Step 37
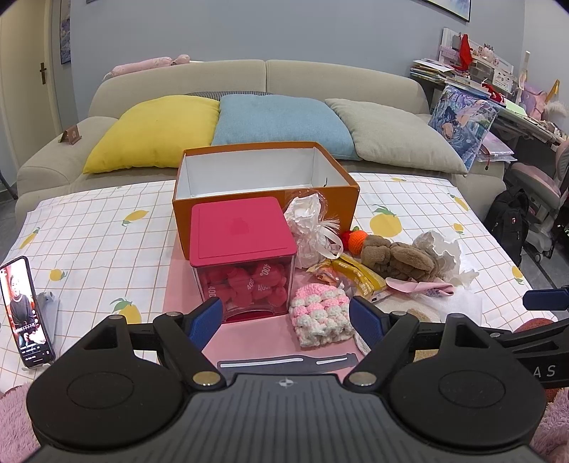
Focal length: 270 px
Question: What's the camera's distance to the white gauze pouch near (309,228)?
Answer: approximately 37.5 centimeters

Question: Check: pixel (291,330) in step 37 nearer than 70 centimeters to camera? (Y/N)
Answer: Y

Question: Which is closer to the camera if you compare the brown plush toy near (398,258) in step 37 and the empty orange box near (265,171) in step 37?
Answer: the brown plush toy

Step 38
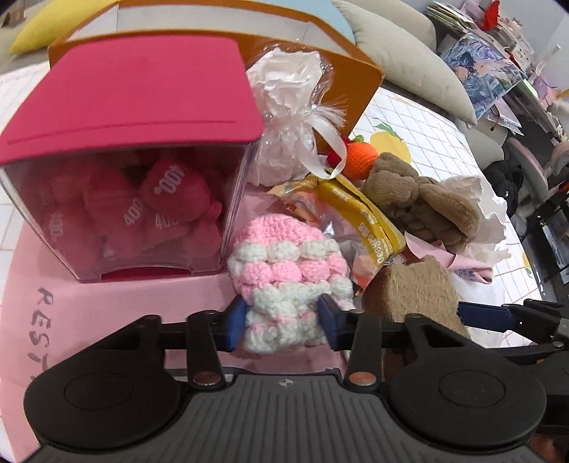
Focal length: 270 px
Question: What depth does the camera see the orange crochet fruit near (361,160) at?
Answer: approximately 24.8 centimeters

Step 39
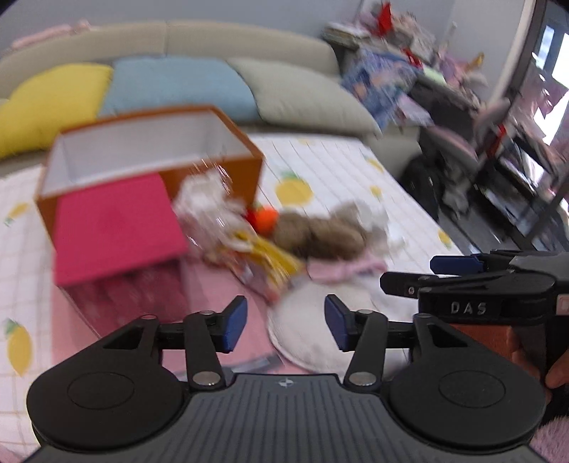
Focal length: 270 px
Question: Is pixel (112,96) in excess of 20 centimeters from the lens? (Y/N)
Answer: Y

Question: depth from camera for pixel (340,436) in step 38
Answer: approximately 4.2 centimeters

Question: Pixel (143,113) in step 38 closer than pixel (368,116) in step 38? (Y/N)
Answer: Y

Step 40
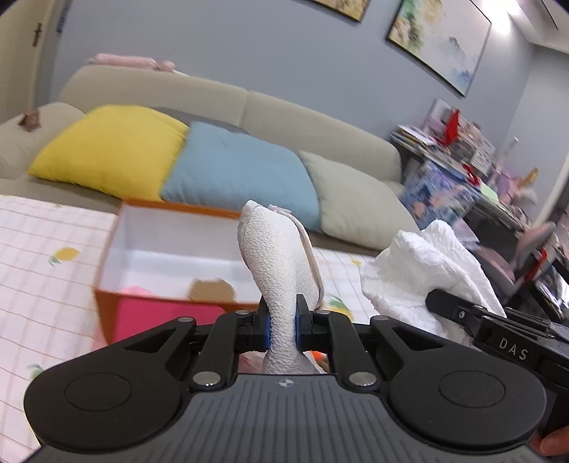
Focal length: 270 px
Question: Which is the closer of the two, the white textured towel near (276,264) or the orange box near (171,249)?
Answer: the white textured towel

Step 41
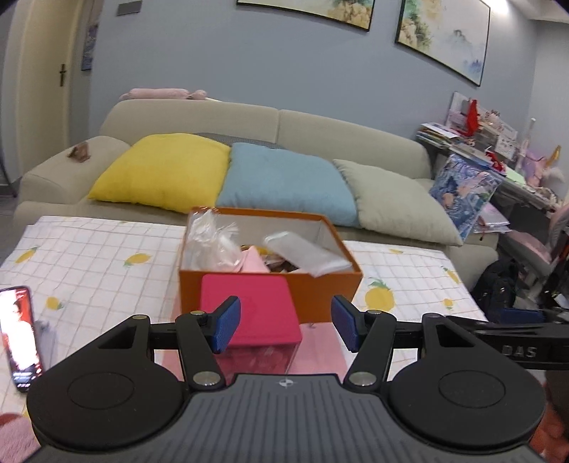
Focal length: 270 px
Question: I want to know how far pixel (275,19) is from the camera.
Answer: approximately 112.2 centimeters

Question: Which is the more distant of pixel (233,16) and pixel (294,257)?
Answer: pixel (233,16)

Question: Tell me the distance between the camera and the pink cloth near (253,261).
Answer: approximately 47.1 centimeters

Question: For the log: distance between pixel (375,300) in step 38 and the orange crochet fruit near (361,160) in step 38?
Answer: approximately 14.3 centimeters

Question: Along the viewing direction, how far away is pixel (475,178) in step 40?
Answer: approximately 117.0 centimeters

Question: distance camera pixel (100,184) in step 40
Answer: approximately 51.2 centimeters

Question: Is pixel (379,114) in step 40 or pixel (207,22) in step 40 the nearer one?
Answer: pixel (207,22) in step 40

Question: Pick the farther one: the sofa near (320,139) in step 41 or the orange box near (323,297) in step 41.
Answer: the sofa

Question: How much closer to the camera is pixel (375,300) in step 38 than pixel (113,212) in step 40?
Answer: 35.4 centimeters

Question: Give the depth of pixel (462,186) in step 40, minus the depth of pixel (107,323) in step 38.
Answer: 73.9 centimeters

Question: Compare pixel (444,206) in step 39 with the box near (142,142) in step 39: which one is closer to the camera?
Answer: the box near (142,142) in step 39

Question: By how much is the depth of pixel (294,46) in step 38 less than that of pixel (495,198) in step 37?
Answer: 73.1 centimeters

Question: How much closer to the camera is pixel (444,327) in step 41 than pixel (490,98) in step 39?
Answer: 139.2 centimeters

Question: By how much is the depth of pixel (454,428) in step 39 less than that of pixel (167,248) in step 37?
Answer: 41.4 centimeters

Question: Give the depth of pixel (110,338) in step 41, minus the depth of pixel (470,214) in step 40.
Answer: -155.0 centimeters

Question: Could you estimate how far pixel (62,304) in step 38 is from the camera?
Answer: approximately 13.1 centimeters

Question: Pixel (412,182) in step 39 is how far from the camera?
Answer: approximately 97.3 centimeters

